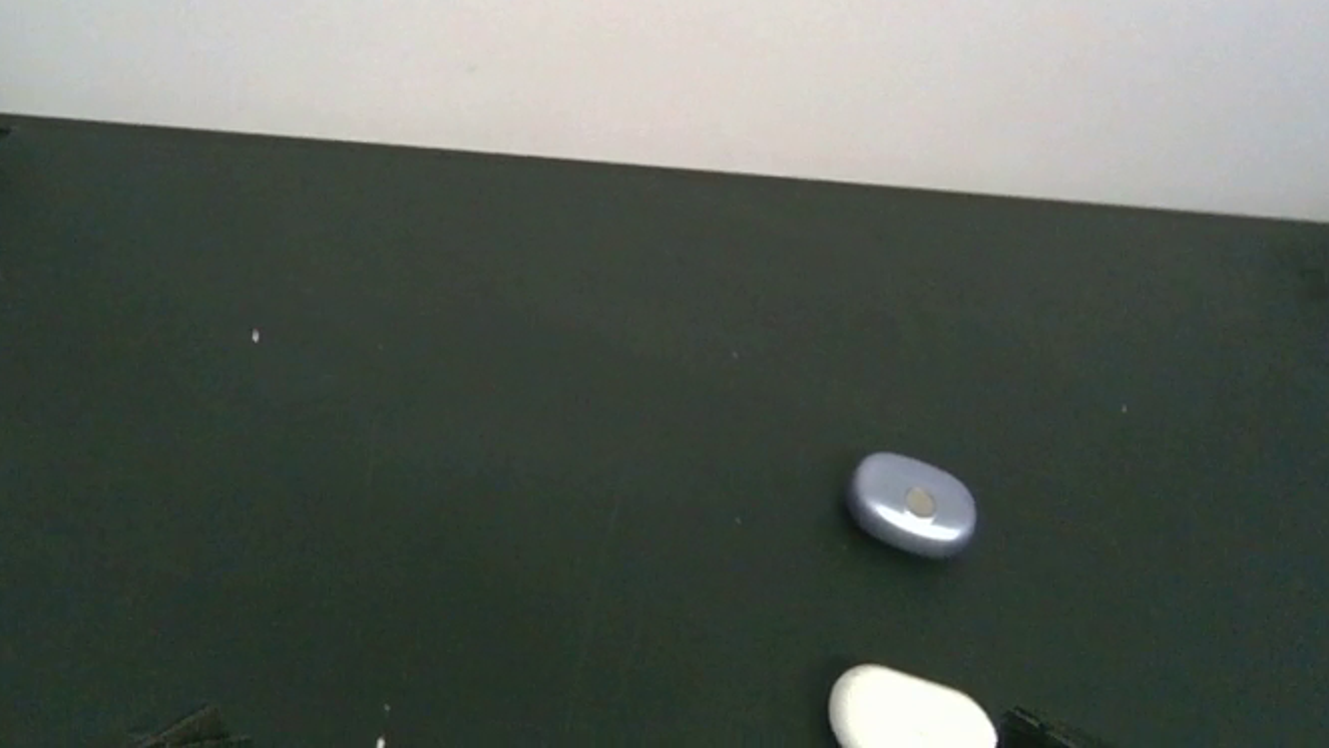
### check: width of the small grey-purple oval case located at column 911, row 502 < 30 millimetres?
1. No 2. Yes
1. No

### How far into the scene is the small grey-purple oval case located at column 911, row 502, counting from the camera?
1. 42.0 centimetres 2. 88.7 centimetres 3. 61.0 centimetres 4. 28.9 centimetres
1. 42.0 centimetres

